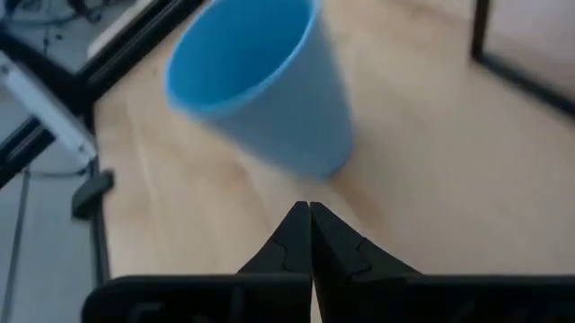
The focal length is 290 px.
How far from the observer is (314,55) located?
0.392 feet

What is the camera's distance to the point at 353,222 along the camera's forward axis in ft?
0.559

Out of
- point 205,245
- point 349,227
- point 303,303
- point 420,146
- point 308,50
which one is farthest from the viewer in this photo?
point 205,245

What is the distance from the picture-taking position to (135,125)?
331 millimetres

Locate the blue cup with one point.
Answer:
(265, 85)

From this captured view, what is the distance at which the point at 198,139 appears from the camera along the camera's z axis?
268 millimetres

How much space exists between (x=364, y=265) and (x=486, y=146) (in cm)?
13.4

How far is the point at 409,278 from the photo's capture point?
0.127 feet

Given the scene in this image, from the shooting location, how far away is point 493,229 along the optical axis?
0.138m

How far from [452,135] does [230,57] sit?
13.4cm

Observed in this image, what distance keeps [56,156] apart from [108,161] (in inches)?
5.37

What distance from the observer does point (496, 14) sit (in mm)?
187

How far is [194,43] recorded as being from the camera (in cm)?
15.1

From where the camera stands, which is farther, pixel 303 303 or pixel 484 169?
pixel 484 169

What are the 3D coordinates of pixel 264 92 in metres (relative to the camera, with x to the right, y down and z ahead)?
(-0.008, -0.026, 0.109)

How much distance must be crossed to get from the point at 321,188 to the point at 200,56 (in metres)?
0.106

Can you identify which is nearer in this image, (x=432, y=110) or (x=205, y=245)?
(x=432, y=110)

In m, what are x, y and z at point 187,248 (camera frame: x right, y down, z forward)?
(-0.074, 0.064, 0.219)
